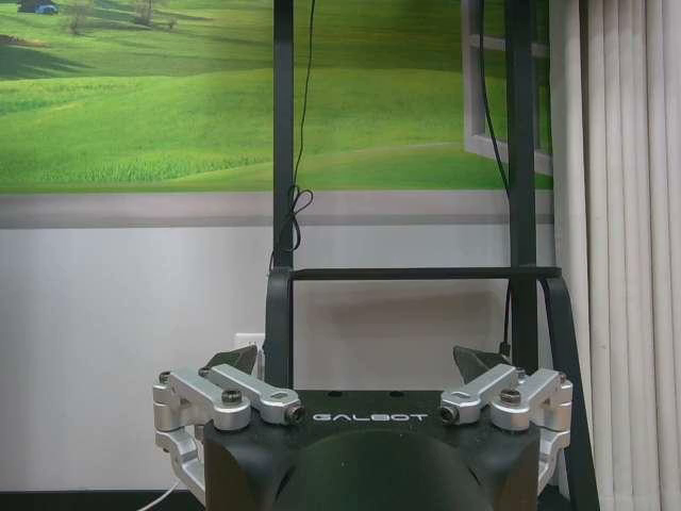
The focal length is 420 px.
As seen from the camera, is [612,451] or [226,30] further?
[226,30]

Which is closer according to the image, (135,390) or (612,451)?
(612,451)

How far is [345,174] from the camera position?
1029mm

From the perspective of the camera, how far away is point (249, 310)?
101.9 cm

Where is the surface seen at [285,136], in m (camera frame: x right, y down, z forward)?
(-0.104, -0.260, 0.889)

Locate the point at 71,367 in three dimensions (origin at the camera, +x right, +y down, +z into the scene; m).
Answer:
(-0.643, 0.268, 1.014)

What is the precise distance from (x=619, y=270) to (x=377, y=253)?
525mm

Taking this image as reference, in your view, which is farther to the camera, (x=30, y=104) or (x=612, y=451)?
(x=30, y=104)

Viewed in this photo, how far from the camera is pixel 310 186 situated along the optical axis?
102.9cm

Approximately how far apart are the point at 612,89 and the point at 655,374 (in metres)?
0.620

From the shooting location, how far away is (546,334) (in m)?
0.926

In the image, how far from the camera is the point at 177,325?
1.018 metres

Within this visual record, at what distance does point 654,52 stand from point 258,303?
1.053 m

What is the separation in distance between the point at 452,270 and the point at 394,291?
0.307 metres

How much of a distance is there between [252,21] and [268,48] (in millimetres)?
80

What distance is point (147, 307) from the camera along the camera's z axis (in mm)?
1019

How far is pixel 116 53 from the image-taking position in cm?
103.3

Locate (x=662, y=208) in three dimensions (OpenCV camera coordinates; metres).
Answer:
(0.704, -0.108, 0.885)

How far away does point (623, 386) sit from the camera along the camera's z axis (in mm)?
873

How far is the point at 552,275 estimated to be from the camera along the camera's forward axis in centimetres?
74.4

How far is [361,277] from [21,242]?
869mm
